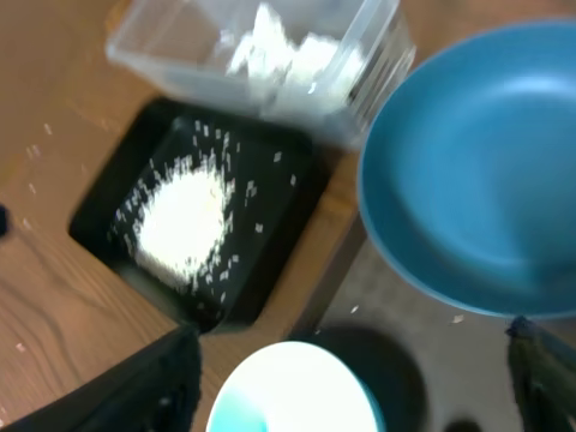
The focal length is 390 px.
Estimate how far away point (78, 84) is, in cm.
64.0
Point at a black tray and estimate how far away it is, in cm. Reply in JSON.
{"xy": [189, 306], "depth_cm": 35.3}
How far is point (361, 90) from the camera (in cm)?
29.9
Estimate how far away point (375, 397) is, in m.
0.260
